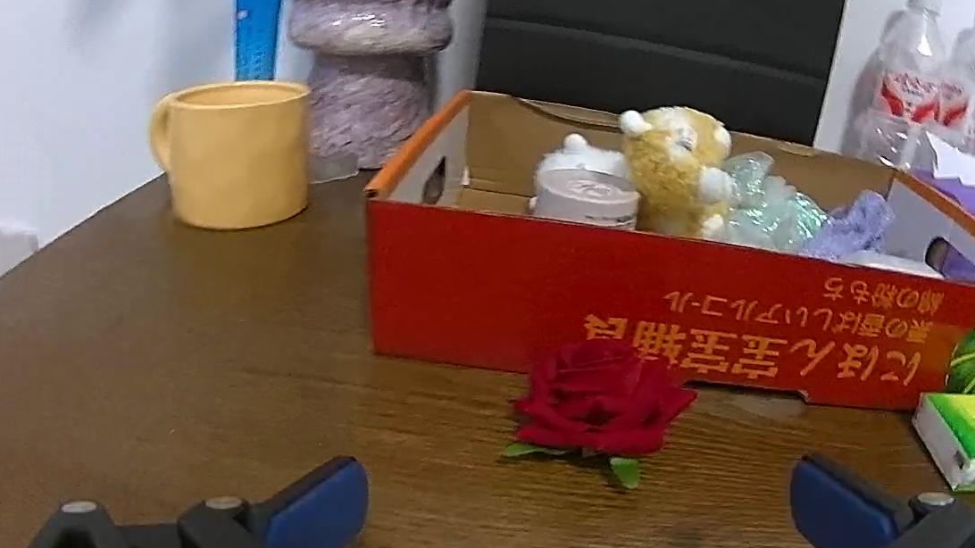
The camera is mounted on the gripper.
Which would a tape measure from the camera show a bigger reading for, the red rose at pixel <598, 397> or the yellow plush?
The yellow plush

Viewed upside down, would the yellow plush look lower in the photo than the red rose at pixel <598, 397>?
Yes

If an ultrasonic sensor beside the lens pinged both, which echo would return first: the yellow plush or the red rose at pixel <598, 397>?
The red rose

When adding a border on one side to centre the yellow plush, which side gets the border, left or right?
Right

